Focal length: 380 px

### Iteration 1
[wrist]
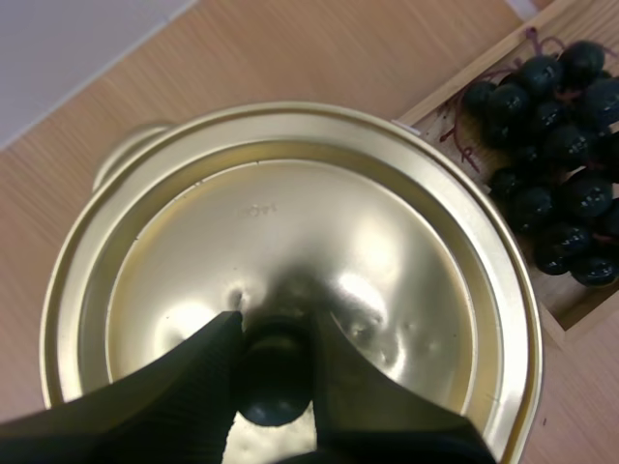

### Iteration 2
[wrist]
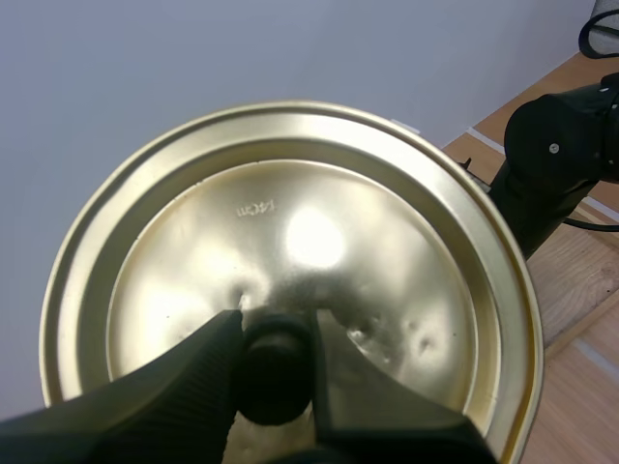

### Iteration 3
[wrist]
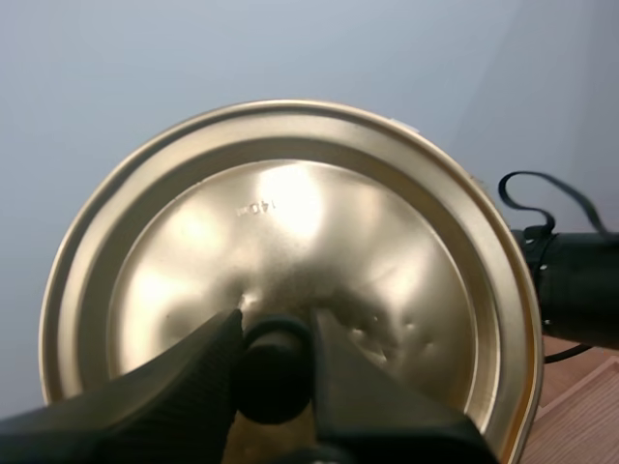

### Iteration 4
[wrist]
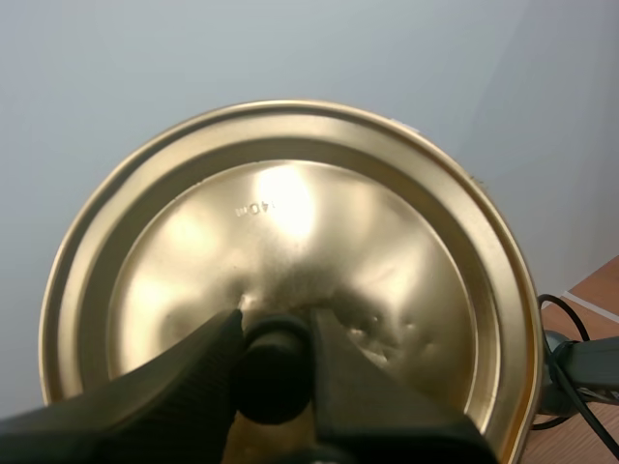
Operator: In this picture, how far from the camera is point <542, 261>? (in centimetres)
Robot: Close to 62.8 centimetres.
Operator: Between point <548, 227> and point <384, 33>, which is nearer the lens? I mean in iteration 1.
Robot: Point <548, 227> is in front.
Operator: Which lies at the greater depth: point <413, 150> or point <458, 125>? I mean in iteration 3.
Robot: Looks like point <458, 125>.
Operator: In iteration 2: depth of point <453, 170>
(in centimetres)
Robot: Around 12.4 centimetres.
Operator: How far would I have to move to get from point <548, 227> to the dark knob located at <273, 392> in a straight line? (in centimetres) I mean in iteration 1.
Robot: Somewhere around 16.5 centimetres.
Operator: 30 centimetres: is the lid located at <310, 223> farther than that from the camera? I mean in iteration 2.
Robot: No.
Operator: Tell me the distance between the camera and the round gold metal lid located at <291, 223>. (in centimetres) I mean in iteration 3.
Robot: Somewhere near 13.5 centimetres.
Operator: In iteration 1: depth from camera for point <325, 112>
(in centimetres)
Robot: Looks like 12.8 centimetres.
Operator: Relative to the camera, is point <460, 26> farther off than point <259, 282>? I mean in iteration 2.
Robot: Yes.
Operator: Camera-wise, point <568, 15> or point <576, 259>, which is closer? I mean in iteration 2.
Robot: Point <576, 259>.
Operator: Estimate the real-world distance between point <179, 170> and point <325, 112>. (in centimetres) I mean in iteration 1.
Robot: ~5.5 centimetres
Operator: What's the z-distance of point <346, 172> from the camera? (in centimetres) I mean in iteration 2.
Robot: The depth is 13.5 centimetres.
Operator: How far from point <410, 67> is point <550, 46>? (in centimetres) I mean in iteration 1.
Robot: That's roughly 8.7 centimetres.
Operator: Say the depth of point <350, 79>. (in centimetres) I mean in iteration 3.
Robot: About 44.1 centimetres.
